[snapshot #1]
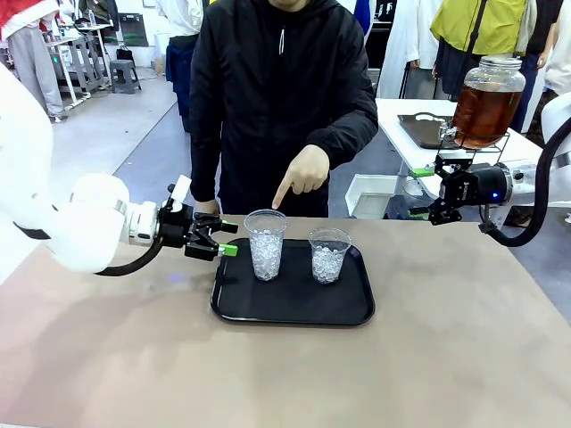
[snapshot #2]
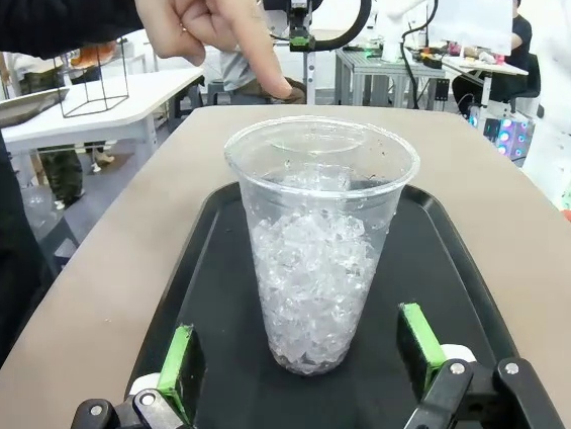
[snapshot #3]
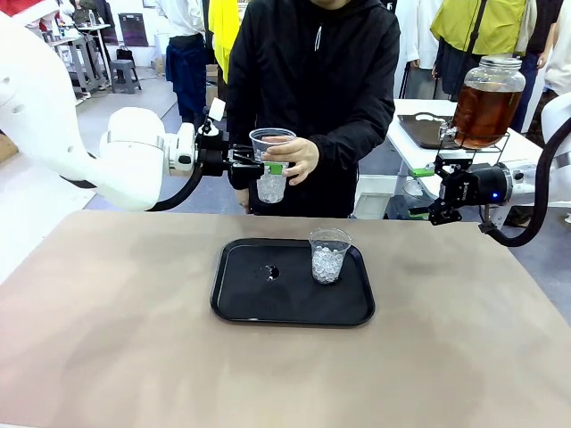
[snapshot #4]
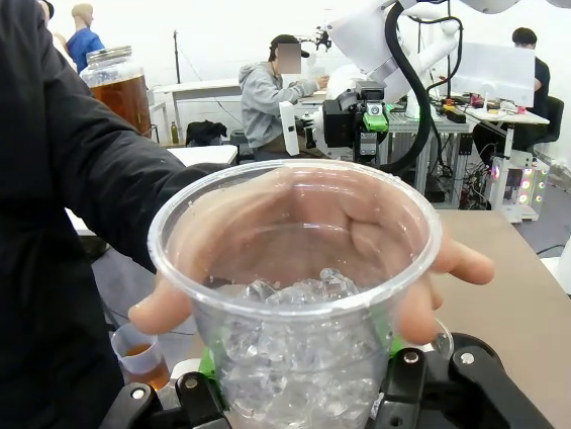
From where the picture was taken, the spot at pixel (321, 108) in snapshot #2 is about 29.1 inches away.
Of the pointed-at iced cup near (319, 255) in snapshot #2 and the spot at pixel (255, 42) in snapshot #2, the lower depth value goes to the pointed-at iced cup near (319, 255) in snapshot #2.
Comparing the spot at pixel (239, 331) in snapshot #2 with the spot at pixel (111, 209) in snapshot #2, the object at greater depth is the spot at pixel (111, 209) in snapshot #2.
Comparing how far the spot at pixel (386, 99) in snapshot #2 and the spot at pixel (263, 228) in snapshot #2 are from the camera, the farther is the spot at pixel (386, 99) in snapshot #2.
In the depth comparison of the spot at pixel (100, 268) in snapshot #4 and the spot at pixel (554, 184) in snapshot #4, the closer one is the spot at pixel (100, 268) in snapshot #4.
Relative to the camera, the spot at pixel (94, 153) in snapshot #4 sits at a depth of 13.4 inches.
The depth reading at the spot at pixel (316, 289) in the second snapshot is 6.8 inches.
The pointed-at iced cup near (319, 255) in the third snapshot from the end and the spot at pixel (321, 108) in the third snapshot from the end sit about 24.8 inches from each other.
